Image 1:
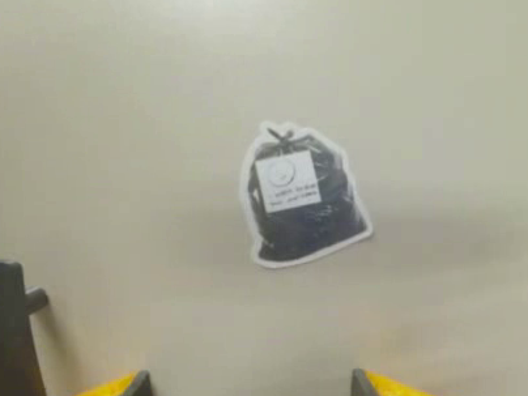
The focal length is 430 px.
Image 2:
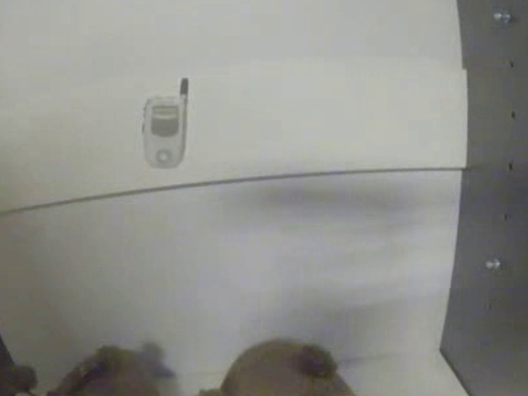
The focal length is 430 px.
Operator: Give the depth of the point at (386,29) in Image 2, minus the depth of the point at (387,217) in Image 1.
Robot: 111 millimeters
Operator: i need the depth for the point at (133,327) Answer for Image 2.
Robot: 295 millimeters
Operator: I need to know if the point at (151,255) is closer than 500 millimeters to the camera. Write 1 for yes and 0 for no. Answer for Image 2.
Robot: 1
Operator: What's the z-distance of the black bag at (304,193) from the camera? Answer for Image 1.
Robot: 132 millimeters
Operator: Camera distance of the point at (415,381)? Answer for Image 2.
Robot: 268 millimeters
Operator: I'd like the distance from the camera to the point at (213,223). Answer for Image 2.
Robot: 274 millimeters
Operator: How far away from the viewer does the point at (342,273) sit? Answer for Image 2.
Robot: 285 millimeters
